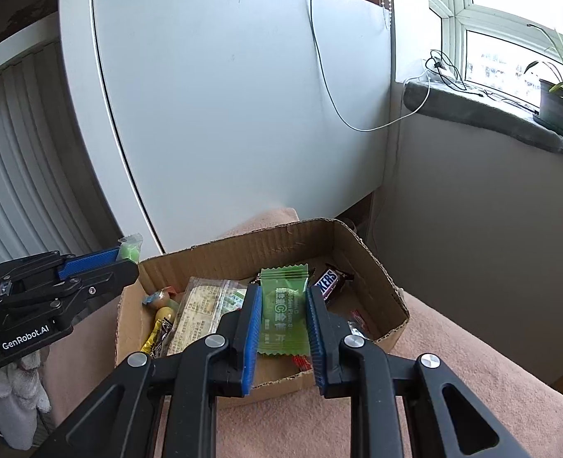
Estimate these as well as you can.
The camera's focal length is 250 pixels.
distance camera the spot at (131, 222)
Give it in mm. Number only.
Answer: 287
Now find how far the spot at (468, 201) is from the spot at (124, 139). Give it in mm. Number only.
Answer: 712
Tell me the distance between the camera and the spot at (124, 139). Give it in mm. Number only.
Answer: 243
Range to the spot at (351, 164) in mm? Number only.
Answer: 575
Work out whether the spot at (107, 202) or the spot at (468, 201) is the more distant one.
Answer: spot at (468, 201)
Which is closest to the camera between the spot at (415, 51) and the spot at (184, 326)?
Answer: spot at (184, 326)
